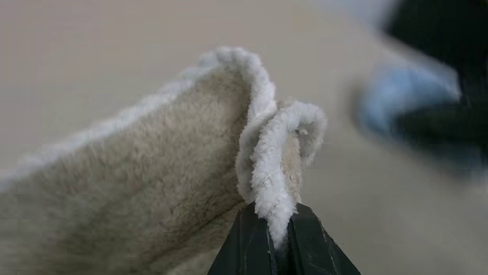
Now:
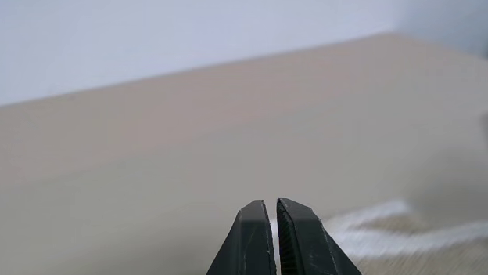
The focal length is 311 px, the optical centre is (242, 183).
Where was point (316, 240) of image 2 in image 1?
on the gripper
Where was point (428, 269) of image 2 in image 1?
hidden
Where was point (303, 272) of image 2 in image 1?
on the gripper
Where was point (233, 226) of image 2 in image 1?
on the gripper
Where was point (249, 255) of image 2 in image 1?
on the gripper
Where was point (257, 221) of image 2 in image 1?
on the gripper
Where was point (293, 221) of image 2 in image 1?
on the gripper
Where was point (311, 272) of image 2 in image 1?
on the gripper
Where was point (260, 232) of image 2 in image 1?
on the gripper
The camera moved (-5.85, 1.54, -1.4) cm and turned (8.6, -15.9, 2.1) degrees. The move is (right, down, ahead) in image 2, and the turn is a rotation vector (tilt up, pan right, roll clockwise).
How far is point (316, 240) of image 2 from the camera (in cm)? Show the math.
Match in image 1: it moves with the camera, so can't triangulate
Depth by eye ≈ 7.1 cm
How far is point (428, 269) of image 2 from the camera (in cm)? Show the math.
Match in image 1: hidden, so can't triangulate
Depth by eye ≈ 20.2 cm
